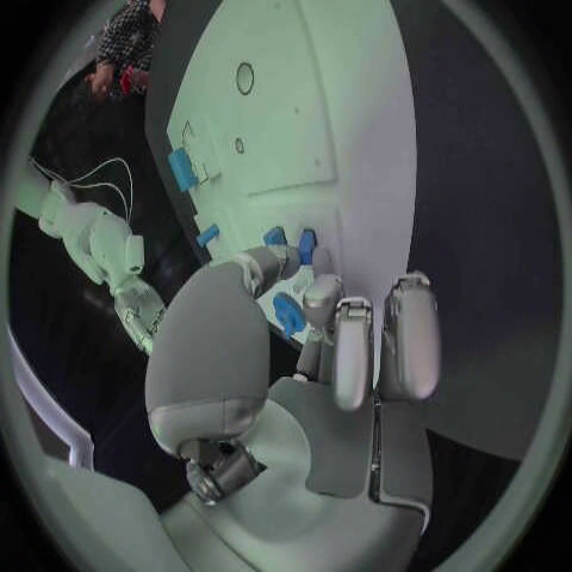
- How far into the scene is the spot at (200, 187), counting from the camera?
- Looks like 24.1 centimetres.
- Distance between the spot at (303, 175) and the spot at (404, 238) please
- ~7.8 centimetres
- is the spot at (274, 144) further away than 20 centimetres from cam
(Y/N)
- N.
